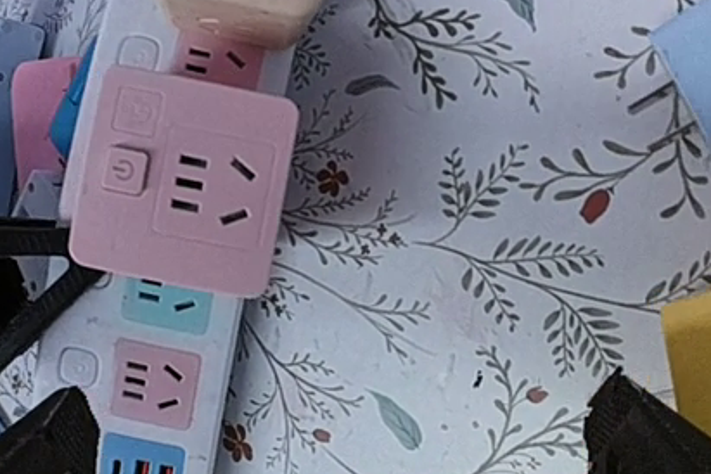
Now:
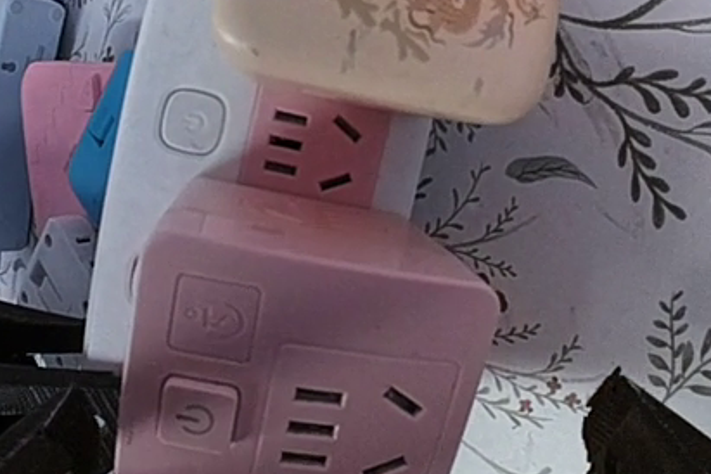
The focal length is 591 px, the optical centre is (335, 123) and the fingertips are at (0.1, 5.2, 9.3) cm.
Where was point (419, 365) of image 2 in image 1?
[252, 146]
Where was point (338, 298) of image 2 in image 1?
[200, 97]
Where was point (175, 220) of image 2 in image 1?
[119, 69]
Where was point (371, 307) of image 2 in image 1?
[218, 103]
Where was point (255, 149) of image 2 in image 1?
[177, 68]
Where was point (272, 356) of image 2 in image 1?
[167, 133]
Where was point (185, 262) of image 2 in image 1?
[124, 80]
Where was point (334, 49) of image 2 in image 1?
out of view
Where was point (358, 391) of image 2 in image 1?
[216, 160]
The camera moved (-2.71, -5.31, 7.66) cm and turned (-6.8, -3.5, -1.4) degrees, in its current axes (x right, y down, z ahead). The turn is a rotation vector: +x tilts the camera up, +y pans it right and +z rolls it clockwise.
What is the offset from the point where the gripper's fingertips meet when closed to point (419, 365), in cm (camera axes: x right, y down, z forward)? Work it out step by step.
Match in image 1: (252, 146)
Lens distortion: large, but it mostly cancels out here
Without the rotation = (252, 146) rotated by (6.8, 3.5, 1.4) degrees = (289, 74)
Disparity in y = 74 − 365 = -291 px
Pixels from centre = 74 − 123 = -49 px
Depth = (focal length × move down − pixels from centre × move ahead) ÷ disparity = (591 × (-5.31) − (-49) × 7.66) ÷ (-291) = (-3138.21 − (-375.34)) ÷ (-291) = -2762.87 ÷ (-291) = 9.5 cm
Right of the camera ≈ 1.4 cm
Down from the camera ≈ 4.1 cm
From the fingertips = (right, down, depth) − fingertips = (1.4, 4.1, 9.5) − (0.1, 5.2, 9.3) = (1.3, -1.1, 0.2) cm
Between the fingers? maybe
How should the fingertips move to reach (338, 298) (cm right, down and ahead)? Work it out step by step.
Match in image 1: (200, 97)
Lens distortion: small
Without the rotation = (200, 97) rotated by (6.8, 3.5, 1.4) degrees = (238, 24)
Disparity in y = 24 − 298 = -274 px
Pixels from centre = 24 − 123 = -99 px
Depth = (focal length × move down − pixels from centre × move ahead) ÷ disparity = (591 × (-5.31) − (-99) × 7.66) ÷ (-274) = (-3138.21 − (-758.34)) ÷ (-274) = -2379.87 ÷ (-274) = 8.7 cm
Right of the camera = (x − centre x) × depth ÷ focal length = (338 − 335) × 8.7 ÷ 591 = 0.0 cm
Down from the camera = (y − centre y) × depth ÷ focal length = (298 − 123) × 8.7 ÷ 591 = 2.6 cm
From the fingertips = (right, down, depth) − fingertips = (0.0, 2.6, 8.7) − (0.1, 5.2, 9.3) = (-0.1, -2.6, -0.6) cm
Between the fingers? no
